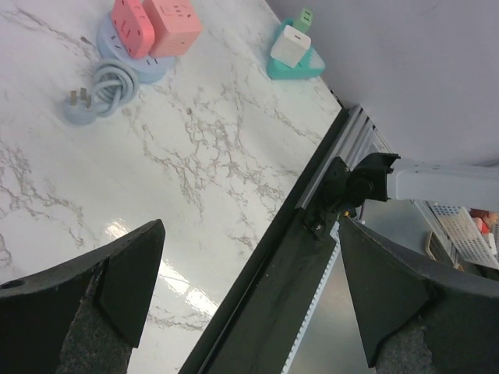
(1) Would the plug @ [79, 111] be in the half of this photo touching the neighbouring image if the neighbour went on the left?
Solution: Yes.
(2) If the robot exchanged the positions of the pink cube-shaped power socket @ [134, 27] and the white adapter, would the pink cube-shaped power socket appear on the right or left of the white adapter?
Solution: Right.
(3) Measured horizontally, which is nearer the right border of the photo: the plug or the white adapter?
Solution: The white adapter.
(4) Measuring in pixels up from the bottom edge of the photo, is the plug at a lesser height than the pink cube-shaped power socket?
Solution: Yes.
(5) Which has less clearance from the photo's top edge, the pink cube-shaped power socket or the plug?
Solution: The pink cube-shaped power socket.
